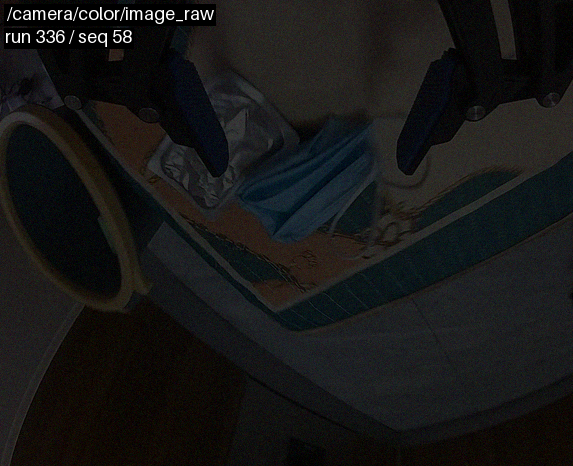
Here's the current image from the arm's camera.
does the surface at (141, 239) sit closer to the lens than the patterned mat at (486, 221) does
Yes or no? No.
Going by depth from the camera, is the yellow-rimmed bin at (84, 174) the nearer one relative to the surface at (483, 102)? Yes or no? No.
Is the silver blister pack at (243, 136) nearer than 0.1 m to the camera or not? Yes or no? No.
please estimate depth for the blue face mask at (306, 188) The blue face mask at (306, 188) sits about 0.154 m away.
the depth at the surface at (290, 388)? The surface at (290, 388) sits about 0.756 m away.
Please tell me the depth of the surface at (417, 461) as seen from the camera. Around 0.937 m.
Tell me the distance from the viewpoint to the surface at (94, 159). The depth is 0.181 m.
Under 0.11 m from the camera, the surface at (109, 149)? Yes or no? No.
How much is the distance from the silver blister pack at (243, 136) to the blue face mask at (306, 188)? roughly 0.051 m
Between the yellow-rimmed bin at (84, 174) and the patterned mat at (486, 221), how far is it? I get 0.303 m.
